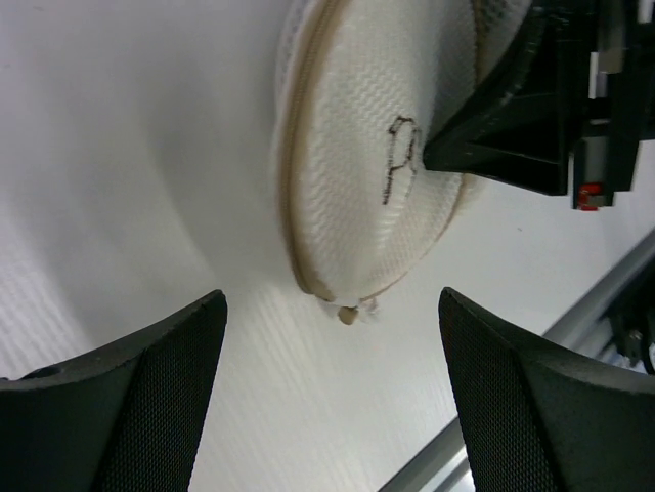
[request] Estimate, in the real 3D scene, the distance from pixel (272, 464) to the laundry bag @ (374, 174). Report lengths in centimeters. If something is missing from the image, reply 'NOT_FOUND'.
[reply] About 15.8cm, straight-line.
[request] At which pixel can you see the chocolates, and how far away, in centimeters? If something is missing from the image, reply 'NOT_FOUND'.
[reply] NOT_FOUND
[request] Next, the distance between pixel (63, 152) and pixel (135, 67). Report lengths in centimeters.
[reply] ~4.8cm
